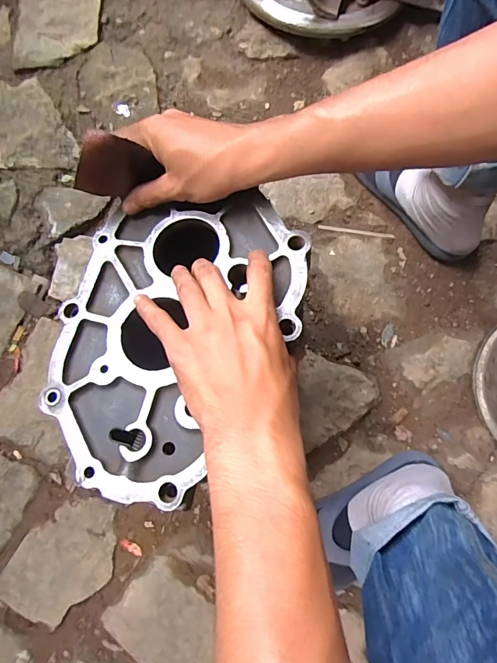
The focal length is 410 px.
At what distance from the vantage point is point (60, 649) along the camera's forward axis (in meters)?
0.509

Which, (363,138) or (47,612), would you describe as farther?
(47,612)

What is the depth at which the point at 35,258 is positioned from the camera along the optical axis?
0.601 metres

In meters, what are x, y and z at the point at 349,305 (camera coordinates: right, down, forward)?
(0.148, -0.038, 0.594)

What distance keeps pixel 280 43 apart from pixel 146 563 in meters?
0.810

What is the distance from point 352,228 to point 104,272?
1.342ft

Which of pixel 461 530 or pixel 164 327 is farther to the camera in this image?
pixel 461 530

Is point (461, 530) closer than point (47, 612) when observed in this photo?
Yes

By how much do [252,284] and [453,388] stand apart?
16.30 inches

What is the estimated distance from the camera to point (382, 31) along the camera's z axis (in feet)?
2.168

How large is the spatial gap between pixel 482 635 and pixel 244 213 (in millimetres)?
316

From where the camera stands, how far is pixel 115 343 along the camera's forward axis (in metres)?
0.319

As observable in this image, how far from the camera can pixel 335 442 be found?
549mm

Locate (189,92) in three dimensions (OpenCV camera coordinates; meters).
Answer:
(-0.097, -0.391, 0.663)

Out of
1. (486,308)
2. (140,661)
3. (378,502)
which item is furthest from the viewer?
(486,308)

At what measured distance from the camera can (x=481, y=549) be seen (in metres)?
0.309

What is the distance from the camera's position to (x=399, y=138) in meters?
0.263

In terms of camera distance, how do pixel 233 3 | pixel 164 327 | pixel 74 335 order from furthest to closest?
1. pixel 233 3
2. pixel 74 335
3. pixel 164 327

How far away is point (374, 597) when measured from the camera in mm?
306

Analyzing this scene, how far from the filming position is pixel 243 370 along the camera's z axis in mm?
242

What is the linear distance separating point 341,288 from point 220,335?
0.380m

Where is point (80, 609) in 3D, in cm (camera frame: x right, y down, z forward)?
(-21.6, 35.6, 52.1)

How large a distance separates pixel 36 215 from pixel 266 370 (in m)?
0.531
